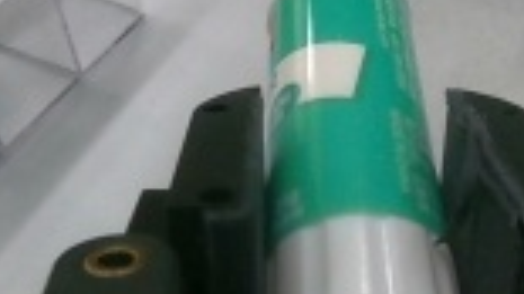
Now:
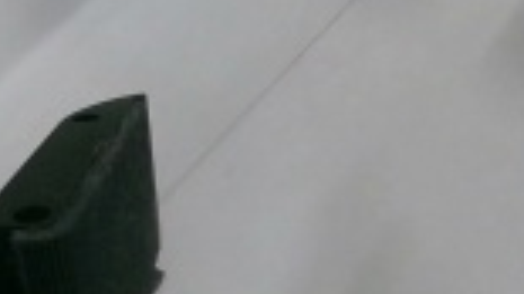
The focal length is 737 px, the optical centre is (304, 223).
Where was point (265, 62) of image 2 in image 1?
out of view
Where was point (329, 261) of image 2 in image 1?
out of view
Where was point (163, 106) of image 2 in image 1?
out of view
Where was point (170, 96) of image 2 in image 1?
out of view
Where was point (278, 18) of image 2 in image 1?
hidden
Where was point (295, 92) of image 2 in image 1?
out of view
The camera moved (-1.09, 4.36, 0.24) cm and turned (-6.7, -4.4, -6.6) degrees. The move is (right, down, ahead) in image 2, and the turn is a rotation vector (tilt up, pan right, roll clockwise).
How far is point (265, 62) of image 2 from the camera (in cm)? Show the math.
Match in image 1: out of view, so can't triangulate
Depth: about 20.4 cm
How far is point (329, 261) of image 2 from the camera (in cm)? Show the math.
Match in image 1: out of view, so can't triangulate
Depth: about 17.2 cm
